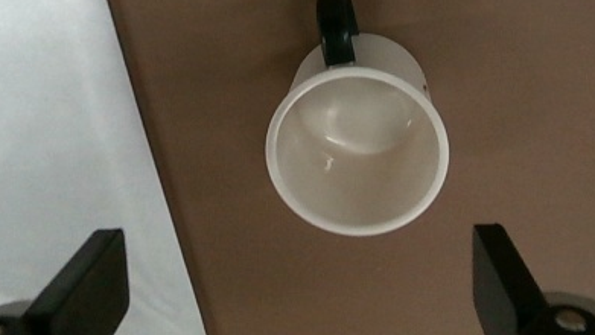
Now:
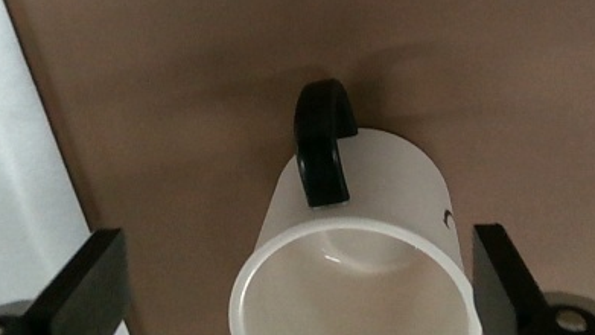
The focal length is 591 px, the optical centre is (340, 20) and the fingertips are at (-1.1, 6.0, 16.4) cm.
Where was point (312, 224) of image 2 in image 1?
[331, 73]
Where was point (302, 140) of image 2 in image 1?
[322, 22]
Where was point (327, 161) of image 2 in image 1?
[341, 32]
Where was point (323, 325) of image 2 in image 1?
[330, 179]
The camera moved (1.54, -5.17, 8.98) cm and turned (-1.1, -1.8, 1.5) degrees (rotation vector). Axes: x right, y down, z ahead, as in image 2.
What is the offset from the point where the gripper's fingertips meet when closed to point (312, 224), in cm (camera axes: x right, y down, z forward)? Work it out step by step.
Same point in image 1: (331, 73)
Lens distortion: small
With the camera's turn undone = (331, 73) rotated by (1.1, 1.8, -1.5) degrees = (351, 62)
Parallax in y = 62 − 224 = -162 px
Pixels from centre = 62 − 20 = 42 px
Depth = (focal length × move down − pixels from centre × move ahead) ÷ parallax = (591 × (-5.17) − 42 × 8.98) ÷ (-162) = (-3055.47 − 377.16) ÷ (-162) = -3432.63 ÷ (-162) = 21.2 cm
Right of the camera = (x − centre x) × depth ÷ focal length = (312 − 340) × 21.2 ÷ 591 = -1.0 cm
Down from the camera = (y − centre y) × depth ÷ focal length = (224 − 20) × 21.2 ÷ 591 = 7.3 cm
Offset = (right, down, depth) − fingertips = (-1.0, 7.3, 21.2) − (-1.1, 6.0, 16.4) = (0.1, 1.3, 4.8) cm
Between the fingers? no
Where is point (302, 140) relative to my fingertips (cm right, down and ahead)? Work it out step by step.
Same point in image 1: (322, 22)
Lens distortion: small
With the camera's turn undone = (322, 22) rotated by (1.1, 1.8, -1.5) degrees = (340, 11)
Parallax in y = 11 − 140 = -129 px
Pixels from centre = 11 − 20 = -9 px
Depth = (focal length × move down − pixels from centre × move ahead) ÷ parallax = (591 × (-5.17) − (-9) × 8.98) ÷ (-129) = (-3055.47 − (-80.82)) ÷ (-129) = -2974.65 ÷ (-129) = 23.1 cm
Right of the camera = (x − centre x) × depth ÷ focal length = (302 − 340) × 23.1 ÷ 591 = -1.5 cm
Down from the camera = (y − centre y) × depth ÷ focal length = (140 − 20) × 23.1 ÷ 591 = 4.7 cm
Offset = (right, down, depth) − fingertips = (-1.5, 4.7, 23.1) − (-1.1, 6.0, 16.4) = (-0.4, -1.3, 6.7) cm
Between the fingers? no
